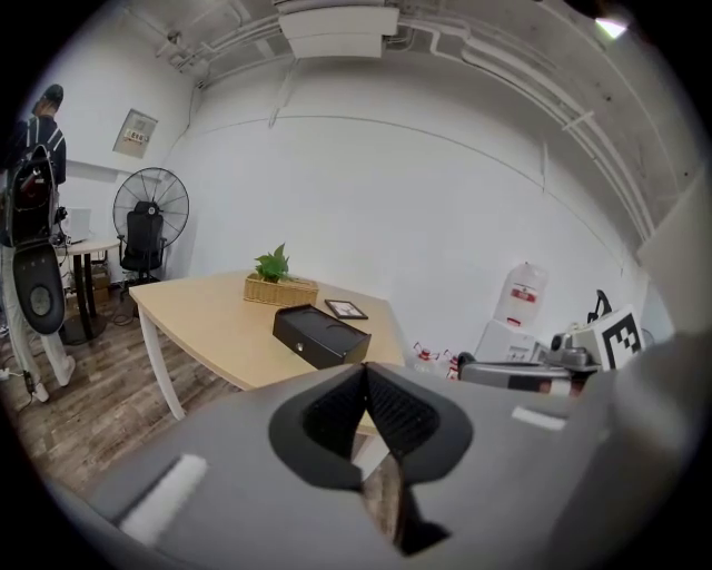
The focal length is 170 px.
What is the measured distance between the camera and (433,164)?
1.08m

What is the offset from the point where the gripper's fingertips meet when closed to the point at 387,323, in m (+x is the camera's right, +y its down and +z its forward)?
(0.136, 0.144, 0.700)

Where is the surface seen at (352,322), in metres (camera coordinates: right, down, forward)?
(-0.028, 0.167, 0.711)

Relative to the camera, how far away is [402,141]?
108.8 centimetres

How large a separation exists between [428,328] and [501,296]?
66.4 centimetres

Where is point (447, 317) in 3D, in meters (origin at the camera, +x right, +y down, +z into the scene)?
(0.687, 0.265, 1.193)

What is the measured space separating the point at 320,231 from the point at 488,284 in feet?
4.54

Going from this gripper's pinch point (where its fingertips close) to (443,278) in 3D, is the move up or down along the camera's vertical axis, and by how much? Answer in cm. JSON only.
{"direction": "up", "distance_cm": 8.8}

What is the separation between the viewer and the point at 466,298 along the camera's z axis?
1160mm

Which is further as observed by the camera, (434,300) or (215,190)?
(215,190)

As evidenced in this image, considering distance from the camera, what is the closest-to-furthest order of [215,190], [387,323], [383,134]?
[387,323], [383,134], [215,190]

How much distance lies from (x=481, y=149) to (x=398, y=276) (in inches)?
52.96

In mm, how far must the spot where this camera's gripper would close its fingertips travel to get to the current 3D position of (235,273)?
1129

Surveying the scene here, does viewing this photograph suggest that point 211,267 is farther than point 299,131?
Yes

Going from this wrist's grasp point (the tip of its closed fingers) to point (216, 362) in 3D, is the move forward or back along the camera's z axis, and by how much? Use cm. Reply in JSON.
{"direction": "forward", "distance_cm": 17.2}

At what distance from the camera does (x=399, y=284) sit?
121.8cm

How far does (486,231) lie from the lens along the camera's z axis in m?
1.08

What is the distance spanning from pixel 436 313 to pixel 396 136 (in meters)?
1.46

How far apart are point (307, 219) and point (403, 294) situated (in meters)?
0.94

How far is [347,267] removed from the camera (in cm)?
125.6

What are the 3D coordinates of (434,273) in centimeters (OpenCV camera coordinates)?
(55.8, -7.6, 117.3)

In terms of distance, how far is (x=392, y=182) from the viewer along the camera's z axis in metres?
1.14

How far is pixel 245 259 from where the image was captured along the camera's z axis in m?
1.38

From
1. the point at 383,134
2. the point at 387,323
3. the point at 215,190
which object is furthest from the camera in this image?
the point at 215,190

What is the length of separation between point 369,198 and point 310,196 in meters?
0.47

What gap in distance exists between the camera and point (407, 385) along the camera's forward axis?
0.08 m

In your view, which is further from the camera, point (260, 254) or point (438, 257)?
point (260, 254)
